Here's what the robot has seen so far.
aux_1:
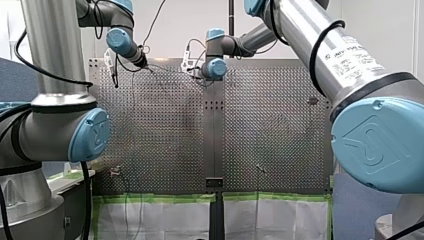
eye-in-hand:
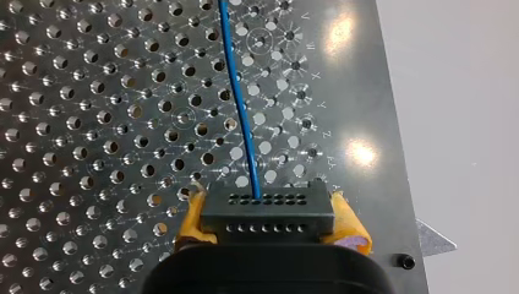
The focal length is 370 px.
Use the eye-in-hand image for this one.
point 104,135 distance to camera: 24.3 cm
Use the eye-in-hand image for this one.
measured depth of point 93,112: 24.3 cm
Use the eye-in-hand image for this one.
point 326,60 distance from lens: 24.9 cm
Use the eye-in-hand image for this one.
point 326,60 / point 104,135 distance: 15.6 cm
